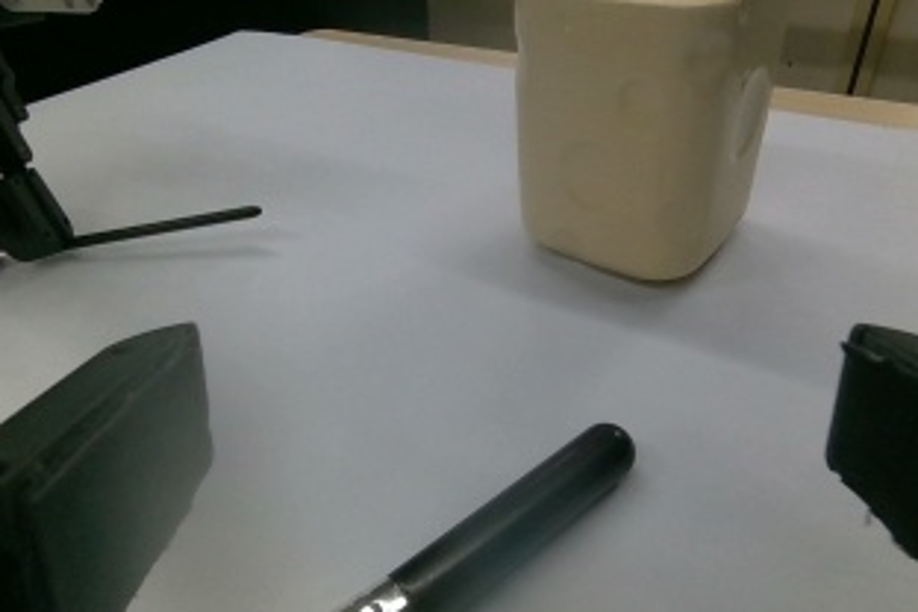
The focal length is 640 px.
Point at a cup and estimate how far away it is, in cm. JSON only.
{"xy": [642, 113], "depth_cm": 21.4}
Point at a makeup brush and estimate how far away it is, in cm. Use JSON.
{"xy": [484, 539], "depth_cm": 16.0}
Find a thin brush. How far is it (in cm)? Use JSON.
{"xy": [163, 228], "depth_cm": 31.3}
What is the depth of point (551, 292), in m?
0.26
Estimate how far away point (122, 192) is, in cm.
37.4
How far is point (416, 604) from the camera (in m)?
0.15
